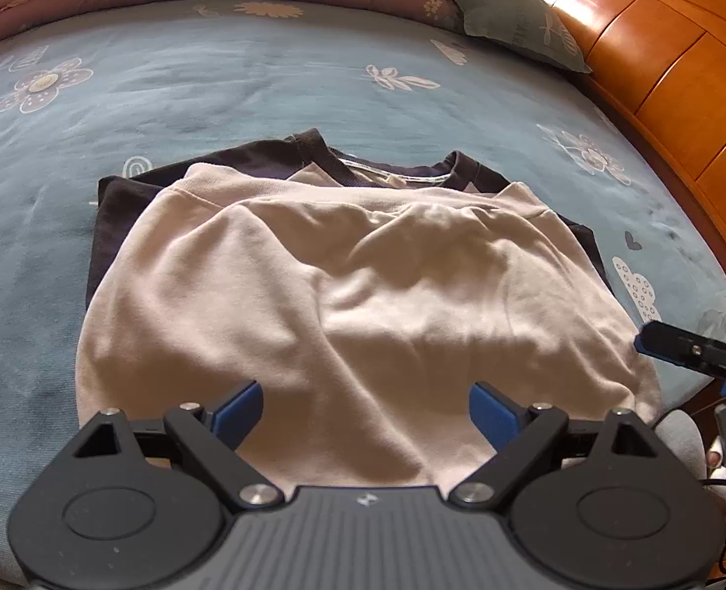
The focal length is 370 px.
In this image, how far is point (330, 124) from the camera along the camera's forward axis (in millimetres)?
364

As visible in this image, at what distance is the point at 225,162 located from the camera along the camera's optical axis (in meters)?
0.276

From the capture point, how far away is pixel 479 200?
309mm

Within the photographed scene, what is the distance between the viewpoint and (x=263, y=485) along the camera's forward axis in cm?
6.4

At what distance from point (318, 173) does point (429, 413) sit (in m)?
0.206

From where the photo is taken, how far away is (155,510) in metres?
0.051

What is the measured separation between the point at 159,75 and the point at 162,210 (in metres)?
0.292

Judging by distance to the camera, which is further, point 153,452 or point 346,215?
point 346,215

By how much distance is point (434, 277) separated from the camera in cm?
25.5

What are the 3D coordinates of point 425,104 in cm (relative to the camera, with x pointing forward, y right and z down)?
(45.0, 8.3, -25.8)

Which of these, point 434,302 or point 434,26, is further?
point 434,26

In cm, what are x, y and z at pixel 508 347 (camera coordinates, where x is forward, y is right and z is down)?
(23.3, 9.7, 3.5)

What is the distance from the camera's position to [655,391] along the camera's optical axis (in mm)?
250

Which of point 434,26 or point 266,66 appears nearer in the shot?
point 266,66

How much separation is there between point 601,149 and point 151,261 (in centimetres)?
79.1

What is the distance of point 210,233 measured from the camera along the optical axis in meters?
0.213

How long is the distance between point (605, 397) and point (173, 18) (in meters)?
0.849

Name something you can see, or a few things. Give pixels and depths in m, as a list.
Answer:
- blue bedspread (222,90): 0.357 m
- dark garment (119,213): 0.214 m
